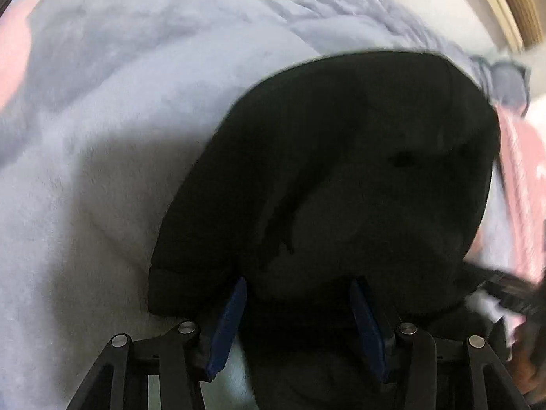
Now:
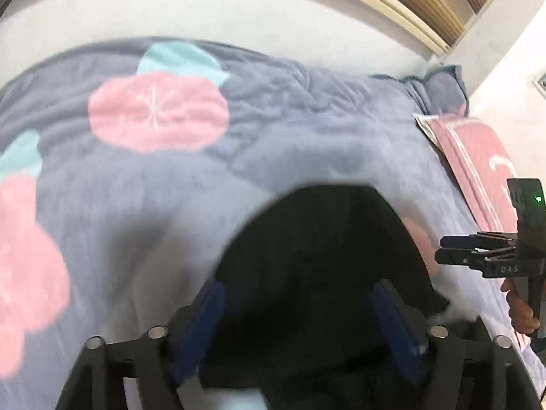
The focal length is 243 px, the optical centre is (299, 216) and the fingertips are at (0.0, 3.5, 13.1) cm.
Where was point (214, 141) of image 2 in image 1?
out of view
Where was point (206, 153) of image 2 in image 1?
[266, 3]
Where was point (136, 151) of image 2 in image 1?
out of view
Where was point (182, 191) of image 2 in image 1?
[224, 14]
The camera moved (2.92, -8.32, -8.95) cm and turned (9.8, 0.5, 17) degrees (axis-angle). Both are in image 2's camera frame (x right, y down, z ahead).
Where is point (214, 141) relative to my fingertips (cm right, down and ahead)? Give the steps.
Match in image 1: out of view, so can't triangulate
Estimated depth ~ 30.8 cm
Right of the camera ~ -11.8 cm
Down from the camera ~ -10.3 cm
From the fingertips = (right, down, depth) - fingertips = (-11.8, -10.3, 30.8) - (0.0, 3.5, 13.1) = (-11.8, -13.8, 17.7) cm
Between the fingers? no
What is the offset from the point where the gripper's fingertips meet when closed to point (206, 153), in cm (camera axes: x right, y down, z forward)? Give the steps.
Match in image 1: (266, 3)
Lens distortion: too large to triangulate
Estimated depth ~ 29.2 cm
Right of the camera ~ -12.1 cm
Down from the camera ~ -8.1 cm
From the fingertips = (right, down, depth) - fingertips = (-12.1, -8.1, 29.2) - (0.0, 3.5, 13.1) = (-12.1, -11.6, 16.1) cm
Between the fingers? no
